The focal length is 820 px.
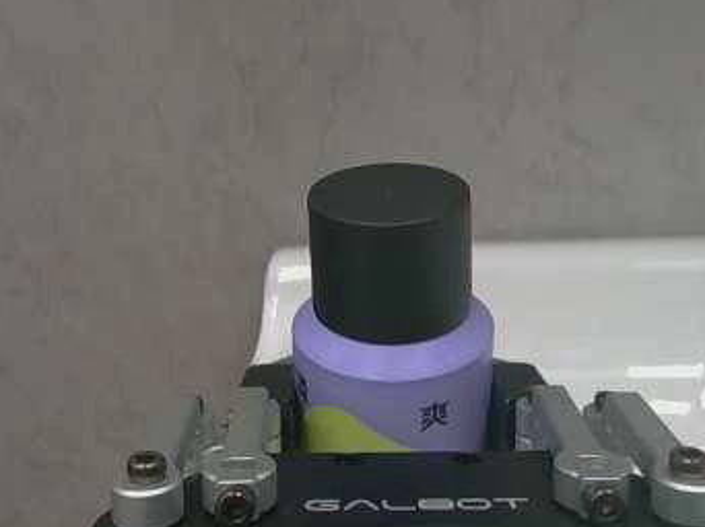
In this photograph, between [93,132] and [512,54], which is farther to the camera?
[93,132]

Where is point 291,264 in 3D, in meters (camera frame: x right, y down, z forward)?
(-0.030, 0.000, 0.398)

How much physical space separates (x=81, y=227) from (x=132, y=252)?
0.101ft

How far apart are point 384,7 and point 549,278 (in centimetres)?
14.7

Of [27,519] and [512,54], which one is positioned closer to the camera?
[512,54]

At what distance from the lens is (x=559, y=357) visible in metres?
0.372

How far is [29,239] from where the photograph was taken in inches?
17.49

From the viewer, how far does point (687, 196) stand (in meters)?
0.380

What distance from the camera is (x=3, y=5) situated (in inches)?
15.33

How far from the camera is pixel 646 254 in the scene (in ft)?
1.238

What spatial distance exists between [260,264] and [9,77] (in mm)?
161

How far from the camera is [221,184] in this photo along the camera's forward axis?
41.3cm

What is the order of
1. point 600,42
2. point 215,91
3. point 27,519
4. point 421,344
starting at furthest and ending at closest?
point 27,519 → point 215,91 → point 600,42 → point 421,344

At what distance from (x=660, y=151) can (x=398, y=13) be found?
13.7 cm

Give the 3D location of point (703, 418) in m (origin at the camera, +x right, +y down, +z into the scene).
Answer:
(0.152, 0.067, 0.357)

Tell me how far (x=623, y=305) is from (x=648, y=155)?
2.80 inches

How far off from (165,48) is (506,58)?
16.3cm

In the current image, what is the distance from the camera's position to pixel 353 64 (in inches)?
14.84

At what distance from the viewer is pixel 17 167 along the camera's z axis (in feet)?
1.401

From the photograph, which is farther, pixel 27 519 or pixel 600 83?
pixel 27 519

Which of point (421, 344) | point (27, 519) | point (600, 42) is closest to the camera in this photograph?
point (421, 344)

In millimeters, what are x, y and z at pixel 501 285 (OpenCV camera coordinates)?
(70, 10, 384)

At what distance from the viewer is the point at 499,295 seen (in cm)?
38.3
